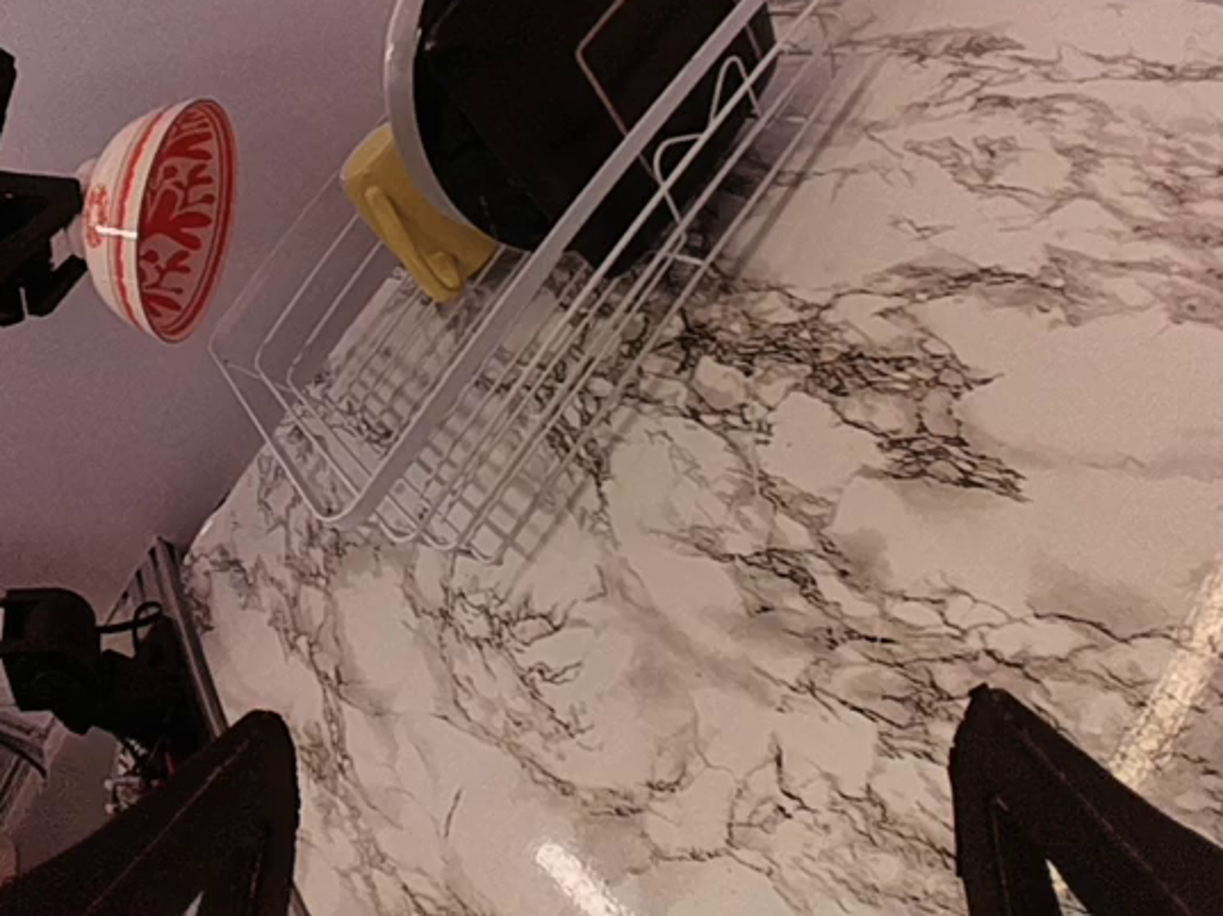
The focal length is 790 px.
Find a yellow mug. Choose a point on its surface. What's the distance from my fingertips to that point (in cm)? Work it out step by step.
Where the fingertips would meet: pixel (619, 760), depth ~ 9.4 cm
Yellow mug: pixel (436, 249), depth ~ 50.8 cm
Ahead = object depth - fingertip depth = 50.8 - 9.4 = 41.4 cm
Right of the fingertips ~ -11.7 cm
Down from the fingertips ~ -12.7 cm
Distance = sqrt(ahead**2 + right**2 + down**2) = sqrt(41.4**2 + (-11.7)**2 + (-12.7)**2) = 44.9 cm
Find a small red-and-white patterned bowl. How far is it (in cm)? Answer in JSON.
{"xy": [162, 181], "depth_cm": 29.5}
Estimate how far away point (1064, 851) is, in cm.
6.3
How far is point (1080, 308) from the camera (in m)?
0.29
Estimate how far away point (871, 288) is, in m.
0.37
